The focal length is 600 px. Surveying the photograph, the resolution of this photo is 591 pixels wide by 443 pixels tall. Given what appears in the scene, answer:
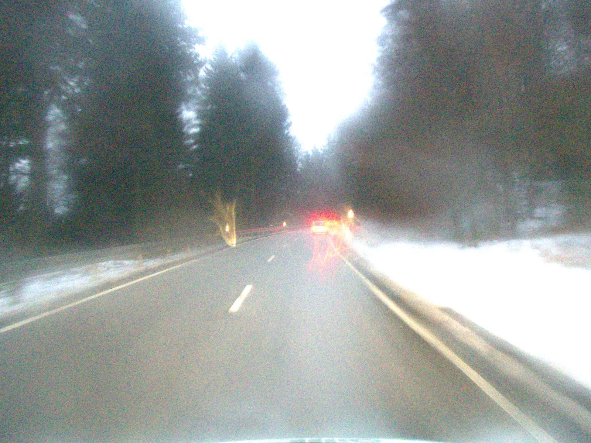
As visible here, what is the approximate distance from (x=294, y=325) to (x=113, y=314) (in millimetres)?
3033

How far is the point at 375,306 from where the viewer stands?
1070cm

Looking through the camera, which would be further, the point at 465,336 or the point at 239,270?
the point at 239,270

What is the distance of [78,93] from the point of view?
27571 millimetres

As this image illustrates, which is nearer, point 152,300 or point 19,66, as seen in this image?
point 152,300

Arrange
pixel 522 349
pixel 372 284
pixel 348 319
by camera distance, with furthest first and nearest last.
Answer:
pixel 372 284 → pixel 348 319 → pixel 522 349

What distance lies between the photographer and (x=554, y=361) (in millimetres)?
6058

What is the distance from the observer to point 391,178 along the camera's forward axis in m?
50.7

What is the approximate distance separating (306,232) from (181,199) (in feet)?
65.5

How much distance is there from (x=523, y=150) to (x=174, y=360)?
2150 centimetres

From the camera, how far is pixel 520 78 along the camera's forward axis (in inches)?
928

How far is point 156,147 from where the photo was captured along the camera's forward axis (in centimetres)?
3998

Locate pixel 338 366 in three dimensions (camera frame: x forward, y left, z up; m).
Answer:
(6.56, -0.47, -1.52)

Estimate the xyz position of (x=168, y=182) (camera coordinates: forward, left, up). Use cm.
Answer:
(4035, 851, 247)

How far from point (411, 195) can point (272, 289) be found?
26723 mm

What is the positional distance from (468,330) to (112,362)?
188 inches

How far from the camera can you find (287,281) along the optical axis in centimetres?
1540

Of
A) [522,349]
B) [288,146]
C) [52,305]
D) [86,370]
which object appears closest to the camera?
[86,370]

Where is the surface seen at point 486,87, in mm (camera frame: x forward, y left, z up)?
(23000, -7428, 4949)

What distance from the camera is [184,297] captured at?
12.0 m

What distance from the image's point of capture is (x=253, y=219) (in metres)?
63.1

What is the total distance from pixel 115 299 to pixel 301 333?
4.96 m

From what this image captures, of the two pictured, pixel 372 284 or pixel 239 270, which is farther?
pixel 239 270
